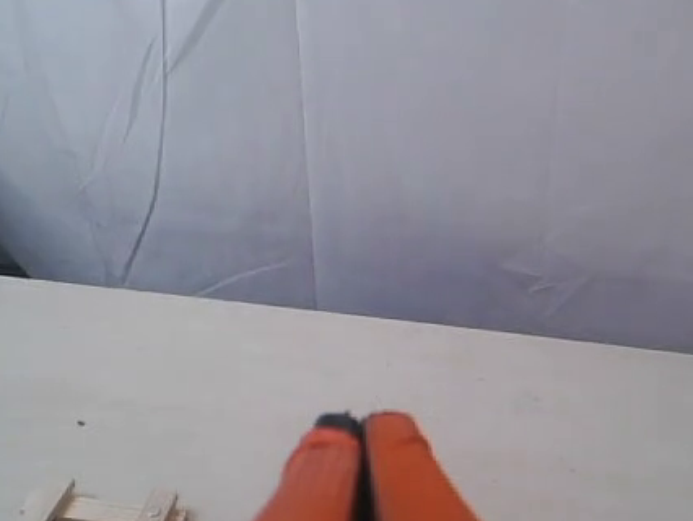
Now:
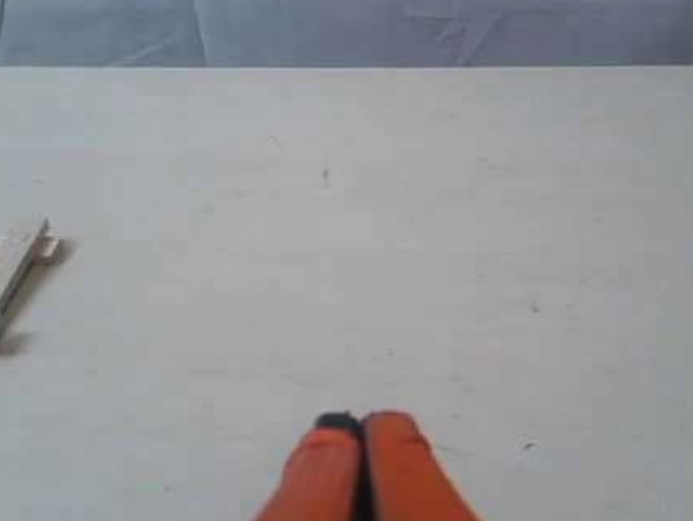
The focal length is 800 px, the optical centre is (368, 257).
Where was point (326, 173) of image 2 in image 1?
hidden
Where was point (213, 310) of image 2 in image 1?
out of view
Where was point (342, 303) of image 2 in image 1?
out of view
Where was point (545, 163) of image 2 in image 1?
[623, 471]
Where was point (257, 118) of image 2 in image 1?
[361, 378]
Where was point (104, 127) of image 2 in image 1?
[227, 375]
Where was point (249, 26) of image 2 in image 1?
[358, 260]
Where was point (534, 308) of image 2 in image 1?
out of view
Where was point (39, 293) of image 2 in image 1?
out of view
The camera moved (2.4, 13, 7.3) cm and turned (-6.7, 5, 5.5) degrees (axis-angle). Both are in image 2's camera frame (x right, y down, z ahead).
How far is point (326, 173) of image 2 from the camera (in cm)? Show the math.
In image 1: hidden, so can't triangulate
Depth ≈ 52.9 cm
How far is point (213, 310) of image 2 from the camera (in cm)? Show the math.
In image 1: out of view, so can't triangulate
Depth ≈ 41.7 cm
